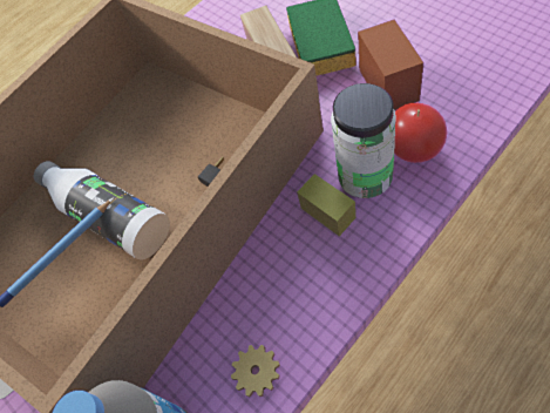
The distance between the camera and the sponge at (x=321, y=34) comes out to 27.2 inches.
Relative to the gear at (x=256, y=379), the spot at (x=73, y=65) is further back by 5.2 inches.
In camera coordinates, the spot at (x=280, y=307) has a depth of 22.1 inches.
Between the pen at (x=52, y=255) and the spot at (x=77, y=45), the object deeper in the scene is the spot at (x=77, y=45).
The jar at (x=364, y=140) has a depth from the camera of 19.8 inches.
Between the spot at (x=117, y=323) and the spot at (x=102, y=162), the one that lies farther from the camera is the spot at (x=102, y=162).
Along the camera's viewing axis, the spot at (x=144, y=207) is 23.1 inches out.
